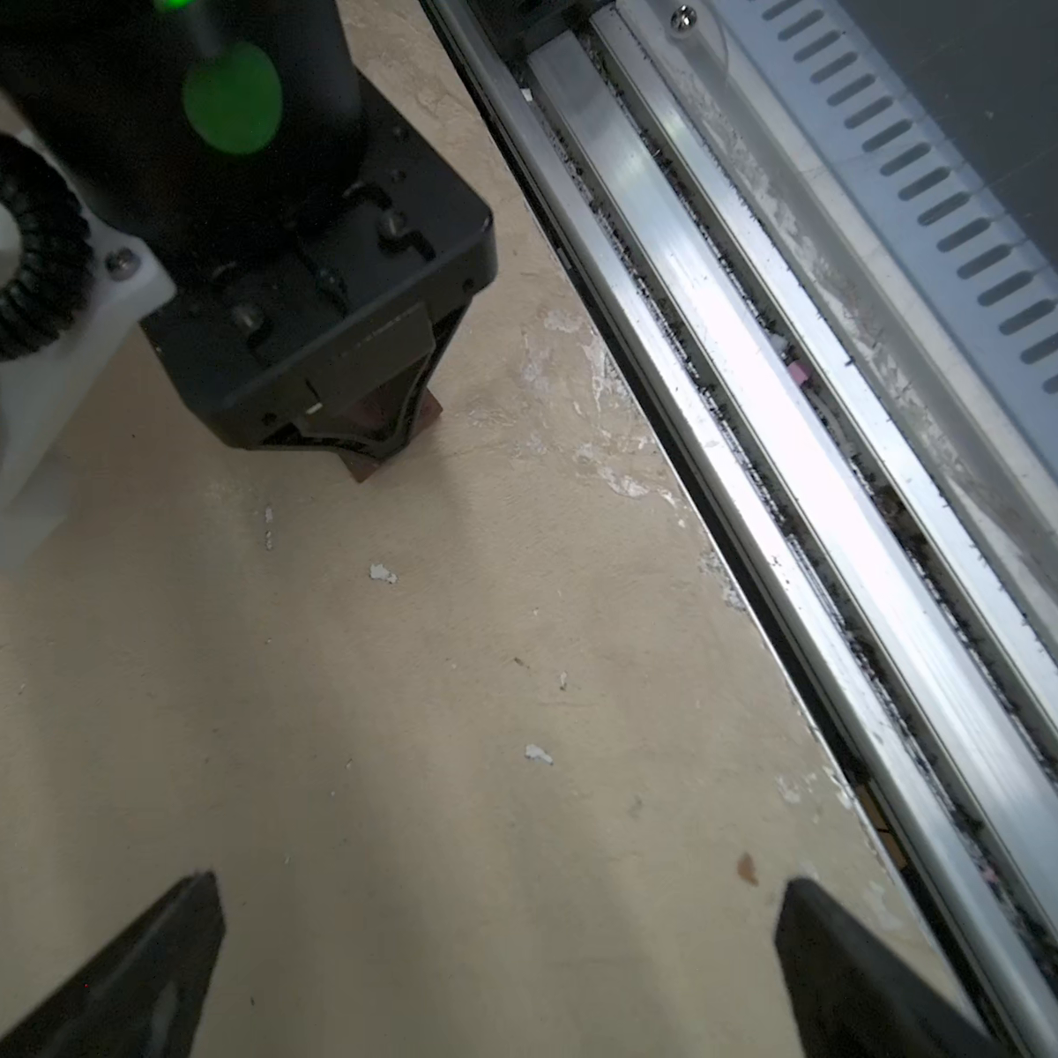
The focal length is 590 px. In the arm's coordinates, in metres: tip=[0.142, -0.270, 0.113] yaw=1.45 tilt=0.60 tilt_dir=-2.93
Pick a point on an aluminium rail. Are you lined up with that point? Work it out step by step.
Aluminium rail: pixel (786, 460)
Going straight down, the gripper lands at: (564, 703)
Error right in the image ≈ 0.075 m
Error up in the image ≈ 0.077 m
Image right, in the arm's axes = (cos(yaw), sin(yaw)) = (cos(1.45), sin(1.45)) = (0.121, 0.993)
Image up, in the arm's axes = (-sin(yaw), cos(yaw)) = (-0.993, 0.121)
Move = error right * image right + error up * image up = 0.075 * (0.121, 0.993) + 0.077 * (-0.993, 0.121) = (-0.067, 0.084) m
New position = tip + move = (0.142, -0.270) + (-0.067, 0.084) = (0.075, -0.186) m
Length of the move = sqrt((-0.067)^2 + 0.084^2) = 0.107 m
Lined up (within 0.02 m)? 0.107 >= 0.02, so no
